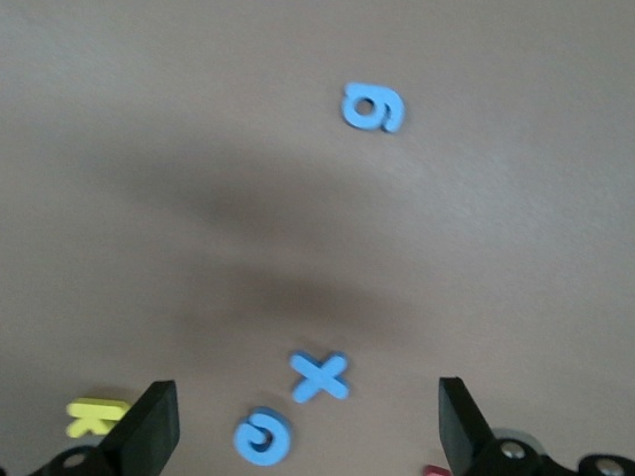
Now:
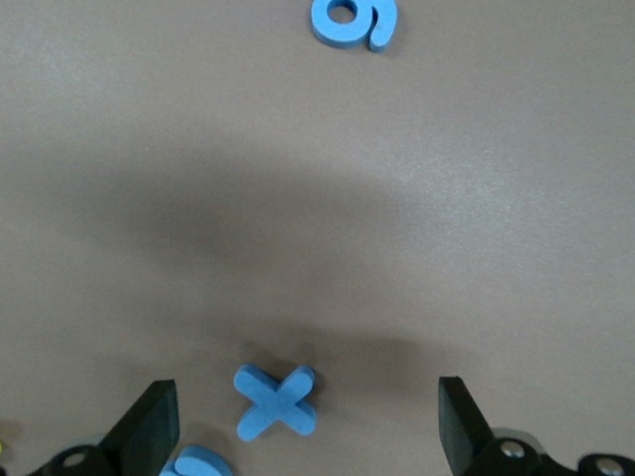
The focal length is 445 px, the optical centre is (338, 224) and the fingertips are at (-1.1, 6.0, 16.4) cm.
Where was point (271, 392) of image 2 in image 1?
[316, 369]
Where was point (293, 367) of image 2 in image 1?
[332, 352]
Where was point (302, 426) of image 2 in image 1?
[338, 392]
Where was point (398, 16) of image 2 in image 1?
[404, 111]
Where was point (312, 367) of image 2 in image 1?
[344, 352]
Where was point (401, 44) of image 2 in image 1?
[407, 128]
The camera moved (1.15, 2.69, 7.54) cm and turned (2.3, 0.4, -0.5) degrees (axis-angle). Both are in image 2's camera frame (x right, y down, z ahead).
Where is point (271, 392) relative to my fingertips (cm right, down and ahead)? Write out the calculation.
Same point in image 1: (316, 369)
Lens distortion: small
With the camera's turn undone = (316, 369) rotated by (-2.3, -0.4, 0.5) degrees = (311, 389)
Parallax in x = 311 - 271 = 40 px
Pixels from centre = 311 - 338 = -27 px
Depth = (focal length * move right - pixels from centre * move ahead) / parallax = (445 * 1.15 - (-27) * 7.54) / 40 = (511.75 - (-203.58)) / 40 = 715.33 / 40 = 17.9 cm
Right of the camera = (x - centre x) * depth / focal length = (271 - 338) * 17.9 / 445 = -2.7 cm
Down from the camera = (y - centre y) * depth / focal length = (392 - 224) * 17.9 / 445 = 6.8 cm
Offset = (right, down, depth) - fingertips = (-2.7, 6.8, 17.9) - (-1.1, 6.0, 16.4) = (-1.6, 0.8, 1.5) cm
Between the fingers? maybe
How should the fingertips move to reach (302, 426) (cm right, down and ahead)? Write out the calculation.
Same point in image 1: (338, 392)
Lens distortion: small
With the camera's turn undone = (338, 392) rotated by (-2.3, -0.4, 0.5) degrees = (333, 413)
Parallax in x = 333 - 302 = 31 px
Pixels from centre = 333 - 338 = -5 px
Depth = (focal length * move right - pixels from centre * move ahead) / parallax = (445 * 1.15 - (-5) * 7.54) / 31 = (511.75 - (-37.7)) / 31 = 549.45 / 31 = 17.7 cm
Right of the camera = (x - centre x) * depth / focal length = (302 - 338) * 17.7 / 445 = -1.4 cm
Down from the camera = (y - centre y) * depth / focal length = (426 - 224) * 17.7 / 445 = 8.0 cm
Offset = (right, down, depth) - fingertips = (-1.4, 8.0, 17.7) - (-1.1, 6.0, 16.4) = (-0.3, 2.0, 1.3) cm
Between the fingers? no
